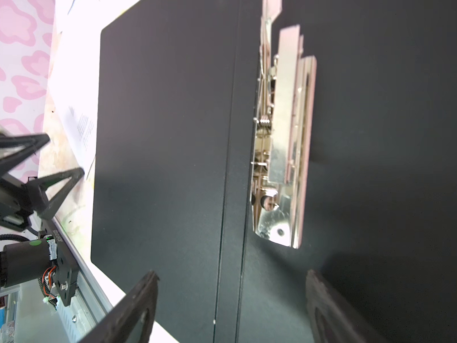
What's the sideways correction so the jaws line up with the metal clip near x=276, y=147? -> 2.6 centimeters right
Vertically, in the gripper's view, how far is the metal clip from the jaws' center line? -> 5.2 centimeters up
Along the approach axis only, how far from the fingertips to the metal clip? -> 3.6 centimeters
